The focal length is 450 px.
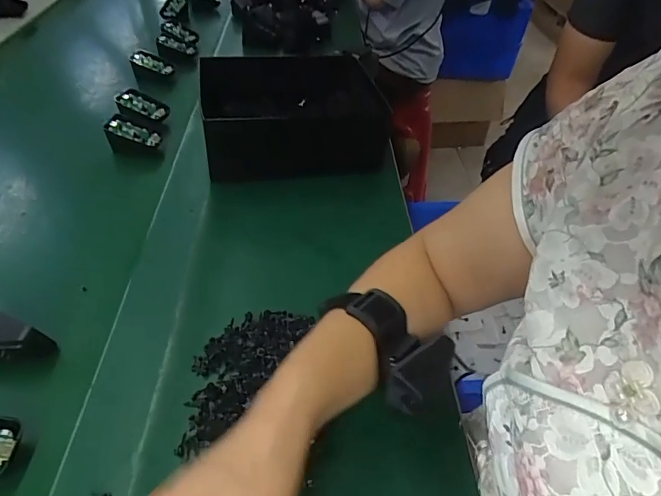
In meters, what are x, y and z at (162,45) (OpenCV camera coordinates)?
(-0.287, -0.346, 0.771)

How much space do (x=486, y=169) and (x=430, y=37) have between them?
379 millimetres

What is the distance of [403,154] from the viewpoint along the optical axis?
4.702 ft

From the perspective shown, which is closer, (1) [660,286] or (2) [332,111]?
(1) [660,286]

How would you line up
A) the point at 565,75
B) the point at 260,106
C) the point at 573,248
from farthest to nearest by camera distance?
the point at 565,75
the point at 260,106
the point at 573,248

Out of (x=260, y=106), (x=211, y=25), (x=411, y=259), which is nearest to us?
(x=411, y=259)

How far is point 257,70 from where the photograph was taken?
0.640 meters

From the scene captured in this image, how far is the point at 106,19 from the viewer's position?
1.102 m

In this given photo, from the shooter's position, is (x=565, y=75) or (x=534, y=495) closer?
(x=534, y=495)

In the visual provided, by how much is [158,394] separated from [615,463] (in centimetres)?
30.7

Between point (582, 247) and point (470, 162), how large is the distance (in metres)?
1.633

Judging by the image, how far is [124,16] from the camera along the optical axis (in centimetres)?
111.0

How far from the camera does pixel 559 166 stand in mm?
252

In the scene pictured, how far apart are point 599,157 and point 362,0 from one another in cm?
100.3

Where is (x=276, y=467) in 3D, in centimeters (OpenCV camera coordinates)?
(-2.7, 11.2, 23.0)

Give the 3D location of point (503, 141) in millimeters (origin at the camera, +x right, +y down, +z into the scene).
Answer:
(375, -232, 980)

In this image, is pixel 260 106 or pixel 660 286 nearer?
pixel 660 286

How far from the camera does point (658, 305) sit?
18.4 cm

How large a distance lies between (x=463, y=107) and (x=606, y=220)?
5.340 ft

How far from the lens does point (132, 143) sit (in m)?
0.574

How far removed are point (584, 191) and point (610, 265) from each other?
37mm

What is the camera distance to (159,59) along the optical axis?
747mm

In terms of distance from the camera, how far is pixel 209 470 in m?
0.222
